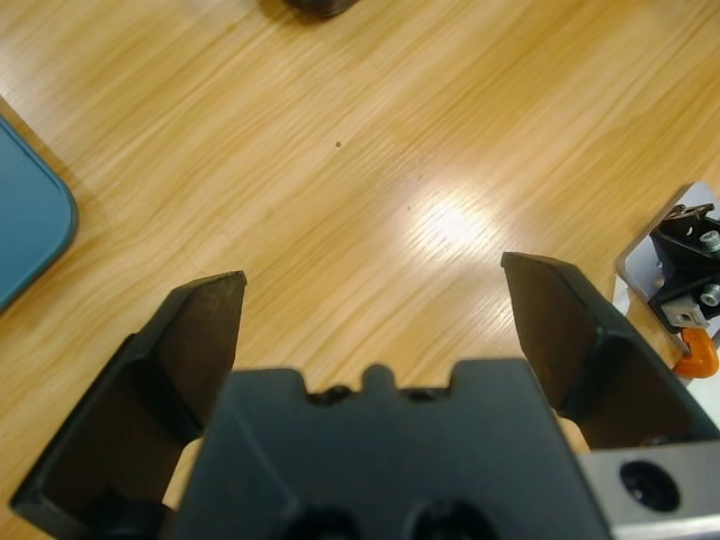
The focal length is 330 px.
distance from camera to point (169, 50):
226 millimetres
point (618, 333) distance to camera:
71 millimetres
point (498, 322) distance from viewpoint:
263 millimetres
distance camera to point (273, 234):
239 millimetres
